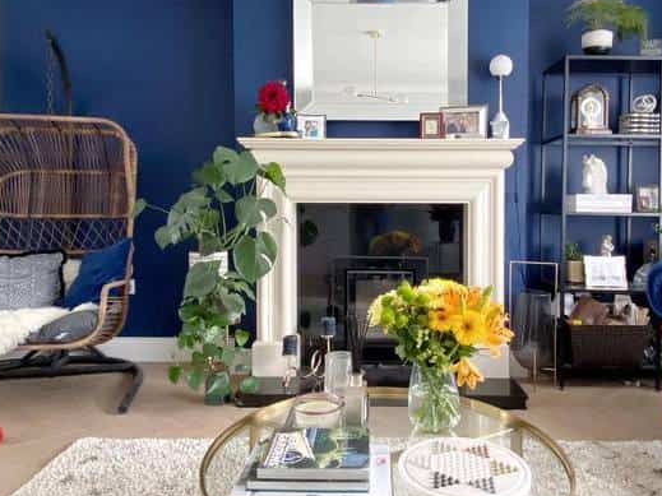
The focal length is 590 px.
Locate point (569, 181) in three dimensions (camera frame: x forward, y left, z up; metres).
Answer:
(3.59, -1.51, 0.42)

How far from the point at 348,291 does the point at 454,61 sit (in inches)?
58.8

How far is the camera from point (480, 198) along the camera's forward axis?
3.29m

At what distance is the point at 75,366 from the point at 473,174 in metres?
2.42

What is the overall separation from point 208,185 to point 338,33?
3.89 ft

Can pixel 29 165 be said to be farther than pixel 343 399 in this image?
Yes

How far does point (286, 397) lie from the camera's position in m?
3.04

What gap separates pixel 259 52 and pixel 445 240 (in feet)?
5.09

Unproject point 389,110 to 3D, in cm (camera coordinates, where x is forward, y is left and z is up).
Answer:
(348, -36, 82)

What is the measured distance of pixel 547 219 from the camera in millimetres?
3605

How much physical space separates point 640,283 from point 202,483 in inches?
112

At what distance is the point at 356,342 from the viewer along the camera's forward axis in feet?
11.6

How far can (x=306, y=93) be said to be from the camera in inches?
138

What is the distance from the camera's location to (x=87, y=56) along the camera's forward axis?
12.8 feet

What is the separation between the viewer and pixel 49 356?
341cm

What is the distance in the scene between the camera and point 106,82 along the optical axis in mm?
3896

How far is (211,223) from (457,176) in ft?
4.45

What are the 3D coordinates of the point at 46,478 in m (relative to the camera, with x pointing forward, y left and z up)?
(2.27, 1.01, -0.83)

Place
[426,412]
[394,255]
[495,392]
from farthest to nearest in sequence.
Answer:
1. [394,255]
2. [495,392]
3. [426,412]

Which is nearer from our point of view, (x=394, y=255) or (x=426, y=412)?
(x=426, y=412)

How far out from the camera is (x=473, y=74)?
11.3 ft

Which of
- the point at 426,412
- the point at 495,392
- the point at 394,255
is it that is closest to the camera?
the point at 426,412
